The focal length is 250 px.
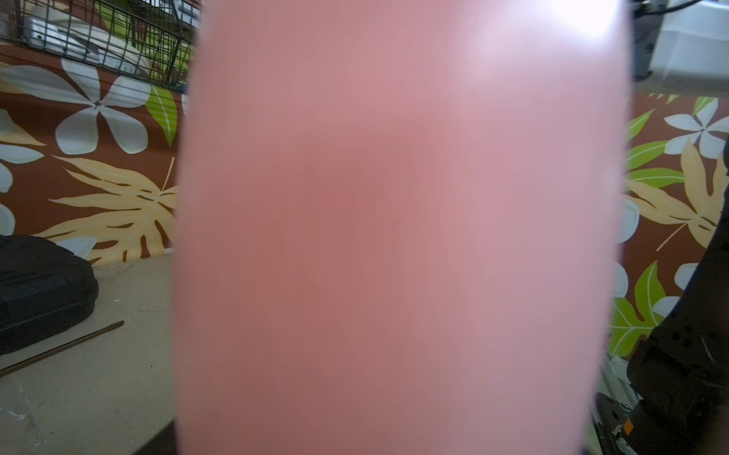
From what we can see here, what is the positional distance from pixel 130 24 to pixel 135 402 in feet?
1.474

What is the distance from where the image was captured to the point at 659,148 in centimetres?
49.4

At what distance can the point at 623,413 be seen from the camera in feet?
1.297

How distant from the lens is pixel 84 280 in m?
0.290

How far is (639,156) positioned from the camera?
1.672 ft

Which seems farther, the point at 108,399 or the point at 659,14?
the point at 108,399

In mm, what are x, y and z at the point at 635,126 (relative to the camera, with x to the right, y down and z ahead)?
(546, -185, 509)

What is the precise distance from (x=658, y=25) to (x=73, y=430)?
0.532m

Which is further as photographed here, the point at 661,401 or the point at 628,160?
the point at 628,160

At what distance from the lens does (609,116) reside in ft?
0.215

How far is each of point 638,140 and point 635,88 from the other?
46.4cm

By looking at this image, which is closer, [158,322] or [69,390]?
[69,390]

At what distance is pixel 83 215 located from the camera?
0.398 metres

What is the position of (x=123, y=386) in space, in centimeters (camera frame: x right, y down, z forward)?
(-24.0, 15.1, 25.4)

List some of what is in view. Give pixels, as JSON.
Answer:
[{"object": "pink wall", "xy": [394, 236]}]

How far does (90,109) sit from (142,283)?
24.8 centimetres

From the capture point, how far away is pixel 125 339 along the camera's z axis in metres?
0.301

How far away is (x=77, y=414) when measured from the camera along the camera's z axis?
225mm
